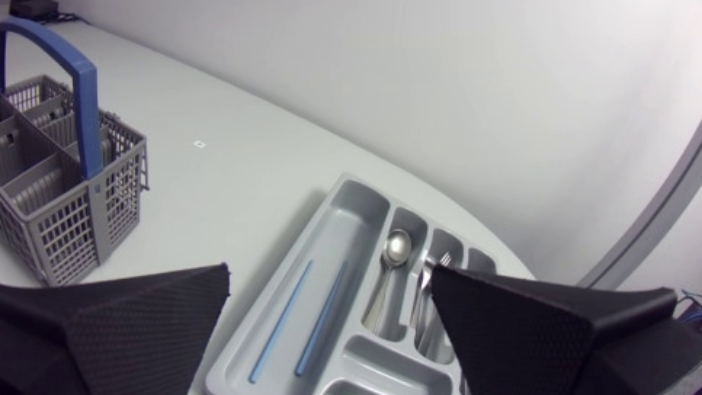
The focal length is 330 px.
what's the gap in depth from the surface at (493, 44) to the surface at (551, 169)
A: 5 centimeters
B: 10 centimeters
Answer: B
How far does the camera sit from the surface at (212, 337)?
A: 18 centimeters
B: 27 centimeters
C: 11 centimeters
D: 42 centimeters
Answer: B
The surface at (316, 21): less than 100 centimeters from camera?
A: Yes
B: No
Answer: A
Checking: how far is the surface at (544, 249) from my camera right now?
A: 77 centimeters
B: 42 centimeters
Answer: A
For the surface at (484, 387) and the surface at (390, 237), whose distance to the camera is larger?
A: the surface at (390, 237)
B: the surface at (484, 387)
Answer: A
